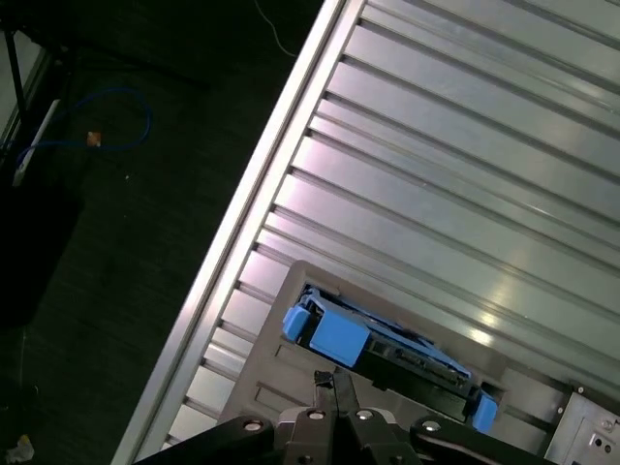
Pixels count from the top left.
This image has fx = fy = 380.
closest to lens, the disk seen at x=387, y=352 or the slatted aluminium table seen at x=465, y=145: The disk
the spot at x=579, y=25 distance to camera: 0.363 meters
the spot at x=523, y=400 distance to camera: 0.353 meters
Distance (the disk seen at x=387, y=352, the spot at x=344, y=30): 0.307 meters
